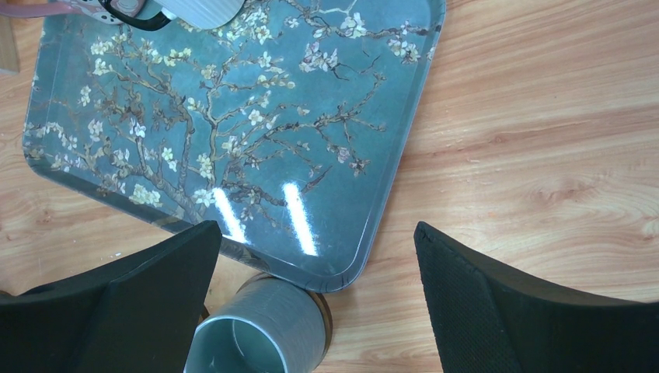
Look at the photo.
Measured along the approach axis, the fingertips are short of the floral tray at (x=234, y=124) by 18.8 centimetres.
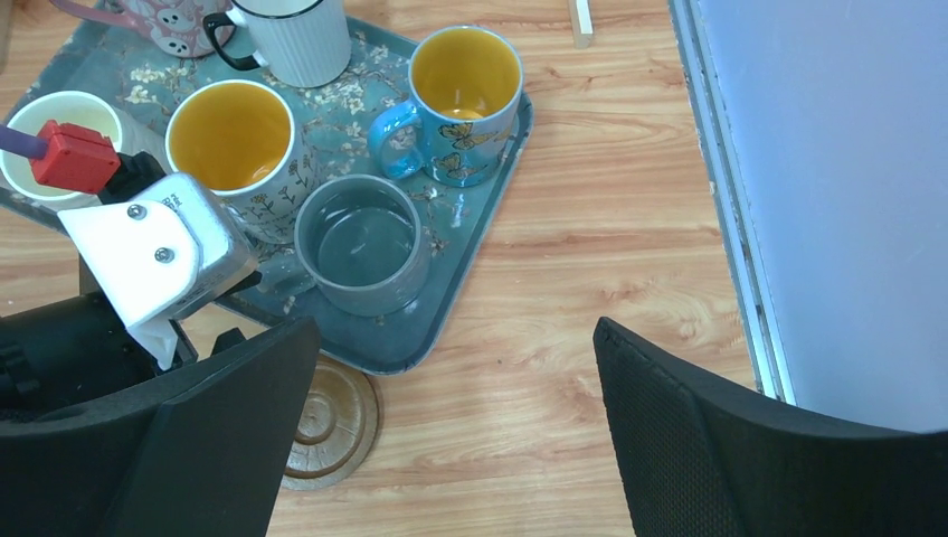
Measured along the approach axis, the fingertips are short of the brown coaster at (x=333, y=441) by 6.0 centimetres.
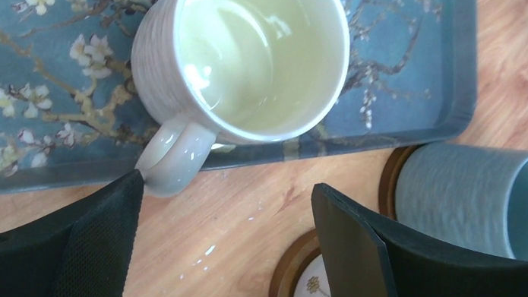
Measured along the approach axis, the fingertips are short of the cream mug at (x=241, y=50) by 9.4 centimetres.
